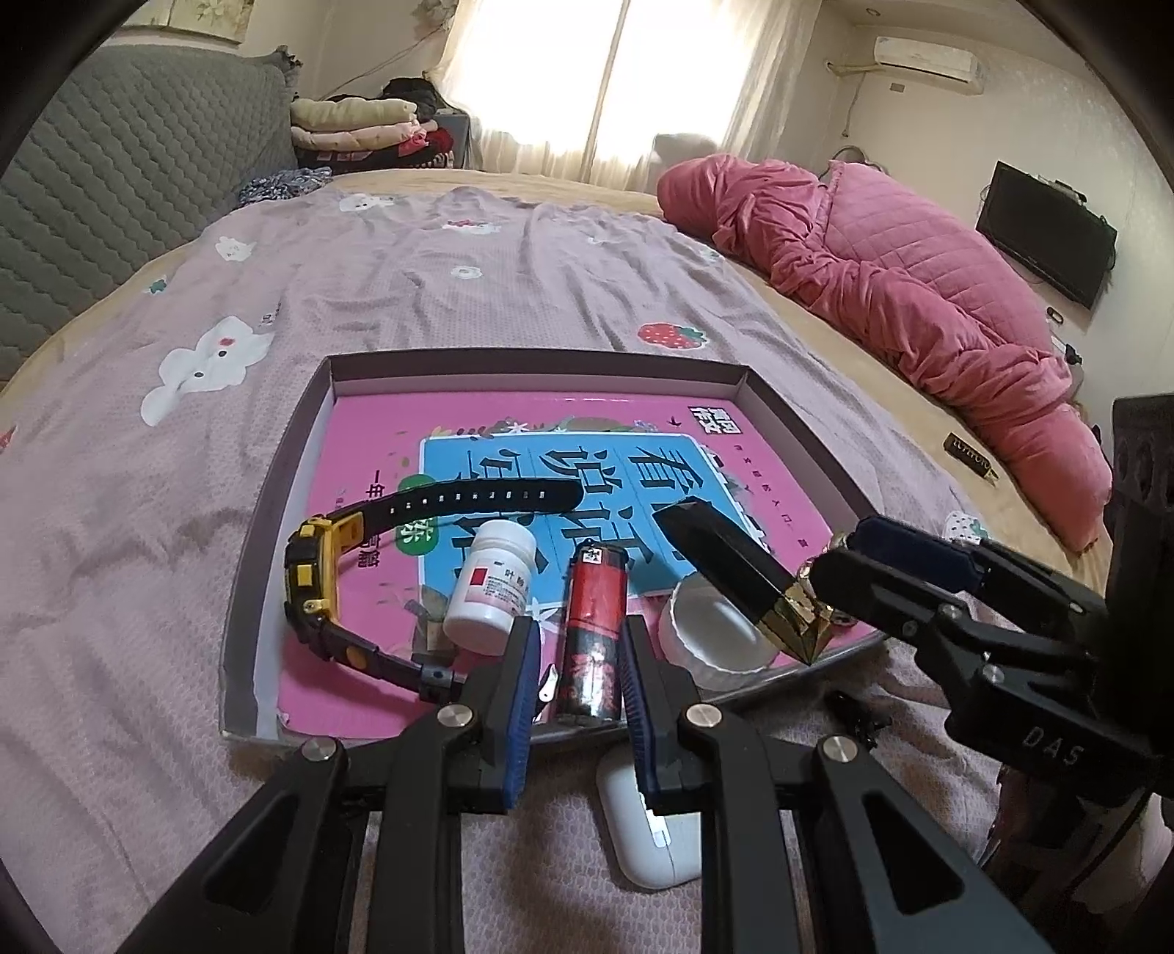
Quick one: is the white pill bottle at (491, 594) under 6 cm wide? yep
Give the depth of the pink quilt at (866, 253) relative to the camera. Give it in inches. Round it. Roughly 26 in from the viewpoint.
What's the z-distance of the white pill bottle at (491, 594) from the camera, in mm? I'd say 148 mm.
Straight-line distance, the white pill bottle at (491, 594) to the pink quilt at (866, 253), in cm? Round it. It comes to 96 cm.
